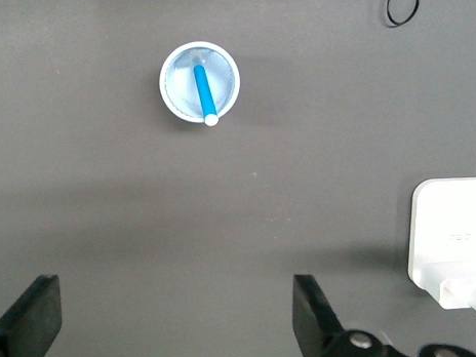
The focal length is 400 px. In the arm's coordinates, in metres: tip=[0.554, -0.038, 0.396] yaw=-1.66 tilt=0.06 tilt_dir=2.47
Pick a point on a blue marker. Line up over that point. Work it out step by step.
Blue marker: pixel (210, 117)
Where the gripper would land: (194, 142)
Error right in the image ~ 0.023 m
Error up in the image ~ 0.046 m
Image right, in the arm's axes = (cos(yaw), sin(yaw)) = (cos(-1.66), sin(-1.66)) = (-0.089, -0.996)
Image up, in the arm's axes = (-sin(yaw), cos(yaw)) = (0.996, -0.089)
Move = error right * image right + error up * image up = 0.023 * (-0.089, -0.996) + 0.046 * (0.996, -0.089) = (0.044, -0.027) m
Goal = tip + move = (0.554, -0.038) + (0.044, -0.027) = (0.598, -0.065) m
Length of the move = sqrt(0.044**2 + (-0.027)**2) = 0.052 m
Lined up before moving (within 0.02 m)? 0.052 >= 0.02, so no
